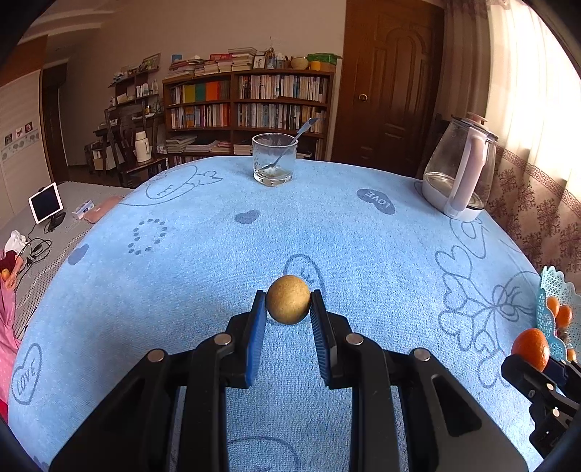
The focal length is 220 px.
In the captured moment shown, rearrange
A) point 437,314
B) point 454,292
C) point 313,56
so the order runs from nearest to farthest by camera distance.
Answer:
point 437,314, point 454,292, point 313,56

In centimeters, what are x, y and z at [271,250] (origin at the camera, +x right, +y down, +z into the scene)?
(-1.8, 1.2, 23.6)

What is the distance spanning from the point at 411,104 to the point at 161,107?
245.4cm

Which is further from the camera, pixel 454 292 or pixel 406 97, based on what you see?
pixel 406 97

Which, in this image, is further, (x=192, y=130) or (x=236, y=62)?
(x=192, y=130)

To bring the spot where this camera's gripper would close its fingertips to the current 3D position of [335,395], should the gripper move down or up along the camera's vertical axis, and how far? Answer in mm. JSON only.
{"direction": "down", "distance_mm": 75}

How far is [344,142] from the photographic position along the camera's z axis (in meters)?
1.794

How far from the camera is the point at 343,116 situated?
65.47 inches

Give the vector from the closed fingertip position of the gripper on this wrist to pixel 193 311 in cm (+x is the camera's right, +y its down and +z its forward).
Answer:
(-8.0, 2.6, 3.9)

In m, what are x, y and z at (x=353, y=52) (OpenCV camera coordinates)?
(0.531, -1.531, 1.290)

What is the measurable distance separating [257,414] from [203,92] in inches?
88.97

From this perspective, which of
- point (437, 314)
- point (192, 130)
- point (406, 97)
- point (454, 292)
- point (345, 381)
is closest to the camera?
point (345, 381)

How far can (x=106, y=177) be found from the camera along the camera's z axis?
6.955 ft

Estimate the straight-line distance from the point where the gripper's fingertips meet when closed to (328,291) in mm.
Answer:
82

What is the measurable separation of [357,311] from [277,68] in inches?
73.51

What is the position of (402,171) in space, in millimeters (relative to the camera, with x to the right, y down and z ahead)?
(1038, -616, 1781)

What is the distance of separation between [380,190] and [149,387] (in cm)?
41.9

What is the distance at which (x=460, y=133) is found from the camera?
281 mm

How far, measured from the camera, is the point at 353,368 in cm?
6.8

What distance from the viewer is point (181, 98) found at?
1.709 meters

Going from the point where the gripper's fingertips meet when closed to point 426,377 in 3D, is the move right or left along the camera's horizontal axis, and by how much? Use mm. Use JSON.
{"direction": "right", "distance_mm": 44}

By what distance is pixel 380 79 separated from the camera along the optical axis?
4.536ft

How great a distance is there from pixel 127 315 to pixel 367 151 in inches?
79.52

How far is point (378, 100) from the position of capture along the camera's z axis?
4.908 feet

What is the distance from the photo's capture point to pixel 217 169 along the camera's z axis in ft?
1.301

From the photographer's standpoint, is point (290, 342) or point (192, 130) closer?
point (290, 342)

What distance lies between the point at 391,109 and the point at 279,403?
2.041 m
